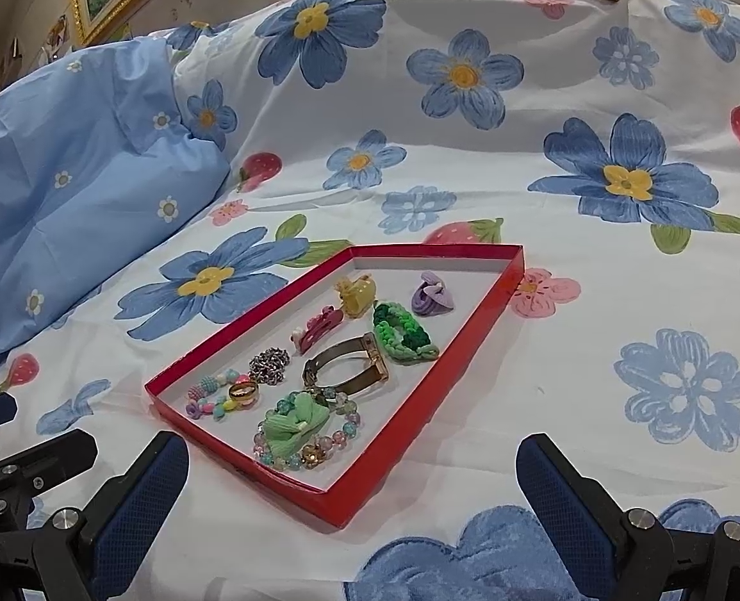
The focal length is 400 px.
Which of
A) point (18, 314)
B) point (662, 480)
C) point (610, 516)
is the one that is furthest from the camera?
point (18, 314)

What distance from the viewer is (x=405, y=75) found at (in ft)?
1.862

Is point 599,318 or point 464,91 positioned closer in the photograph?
point 599,318

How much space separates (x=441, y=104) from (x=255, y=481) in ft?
1.916

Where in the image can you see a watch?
(352, 371)

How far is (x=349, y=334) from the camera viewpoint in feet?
1.102

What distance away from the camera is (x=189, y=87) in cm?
76.4

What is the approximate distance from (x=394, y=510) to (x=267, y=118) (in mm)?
743

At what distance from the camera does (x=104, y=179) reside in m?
0.677

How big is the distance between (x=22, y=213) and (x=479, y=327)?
855mm

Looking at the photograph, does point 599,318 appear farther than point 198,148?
No

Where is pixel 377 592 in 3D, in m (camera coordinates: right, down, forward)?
(0.004, 0.103, 0.111)

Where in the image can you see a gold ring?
(244,391)

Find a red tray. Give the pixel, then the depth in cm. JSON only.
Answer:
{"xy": [495, 298], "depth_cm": 29.0}

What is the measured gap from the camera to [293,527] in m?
0.163

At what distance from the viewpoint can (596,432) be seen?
18.3 cm

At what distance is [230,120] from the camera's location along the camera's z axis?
2.469ft

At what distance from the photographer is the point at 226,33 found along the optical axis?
0.711m

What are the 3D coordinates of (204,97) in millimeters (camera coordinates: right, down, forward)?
(-366, -466, 755)

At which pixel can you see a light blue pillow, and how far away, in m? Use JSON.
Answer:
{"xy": [72, 188], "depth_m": 0.653}

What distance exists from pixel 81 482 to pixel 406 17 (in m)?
0.716
